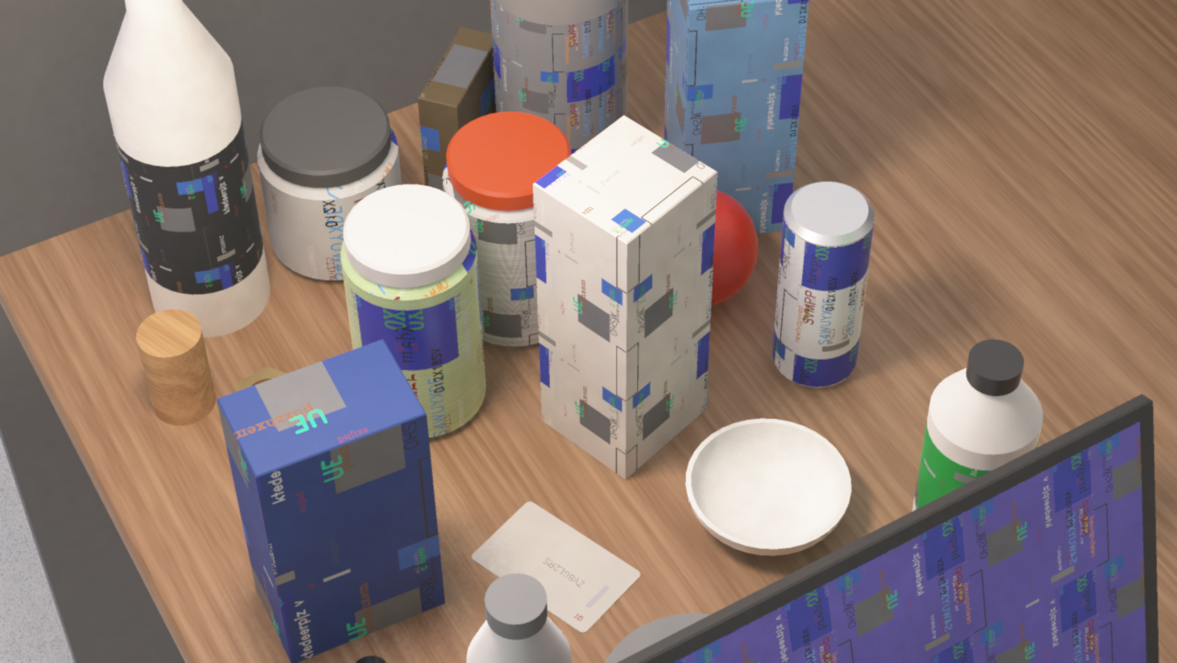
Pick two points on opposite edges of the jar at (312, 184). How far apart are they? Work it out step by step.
True size: about 8.7 cm
Edges: (263, 191), (400, 174)
Size in pixels = sqrt((400 - 263)^2 + (191 - 174)^2) = 138 px
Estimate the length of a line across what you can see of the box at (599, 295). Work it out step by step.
True size: about 10.2 cm
Edges: (537, 293), (711, 301)
Size in pixels = sqrt((711 - 537)^2 + (301 - 293)^2) = 174 px
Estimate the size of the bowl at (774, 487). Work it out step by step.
True size: about 9.6 cm
Edges: (686, 487), (850, 487)
Size in pixels = 850 - 686 = 164 px
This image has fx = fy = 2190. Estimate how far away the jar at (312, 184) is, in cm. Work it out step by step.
Depth = focal length * true size / size in pixels = 2190 * 8.7 / 138 = 138.1 cm
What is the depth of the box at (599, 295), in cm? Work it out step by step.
Depth = focal length * true size / size in pixels = 2190 * 10.2 / 174 = 128.4 cm
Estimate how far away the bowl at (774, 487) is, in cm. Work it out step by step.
Depth = focal length * true size / size in pixels = 2190 * 9.6 / 164 = 128.2 cm
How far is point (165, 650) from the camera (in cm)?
205.3
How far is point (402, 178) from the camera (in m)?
1.495
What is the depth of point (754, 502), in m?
1.301
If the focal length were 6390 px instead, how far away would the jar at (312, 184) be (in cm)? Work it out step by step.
Depth = focal length * true size / size in pixels = 6390 * 8.7 / 138 = 402.8 cm
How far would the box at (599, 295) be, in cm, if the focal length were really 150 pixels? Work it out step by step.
Depth = focal length * true size / size in pixels = 150 * 10.2 / 174 = 8.8 cm
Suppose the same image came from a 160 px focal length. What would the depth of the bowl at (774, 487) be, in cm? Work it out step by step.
Depth = focal length * true size / size in pixels = 160 * 9.6 / 164 = 9.4 cm
